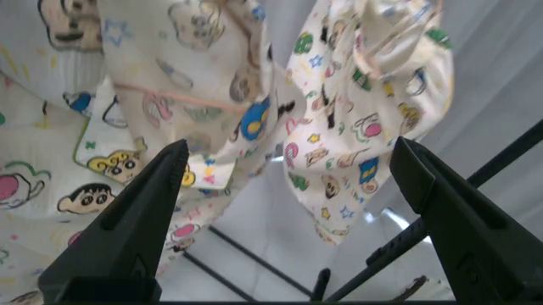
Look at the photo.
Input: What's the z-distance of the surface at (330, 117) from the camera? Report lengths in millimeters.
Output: I'd say 507 mm.
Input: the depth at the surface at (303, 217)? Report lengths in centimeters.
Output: Depth: 128.9 cm.
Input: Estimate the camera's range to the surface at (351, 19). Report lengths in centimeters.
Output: Estimated at 43.4 cm.
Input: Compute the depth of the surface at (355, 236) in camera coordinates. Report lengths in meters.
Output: The surface at (355, 236) sits about 1.281 m away.
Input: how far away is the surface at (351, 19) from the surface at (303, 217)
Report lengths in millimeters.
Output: Best guess: 998 mm.
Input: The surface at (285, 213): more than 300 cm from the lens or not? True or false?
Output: False
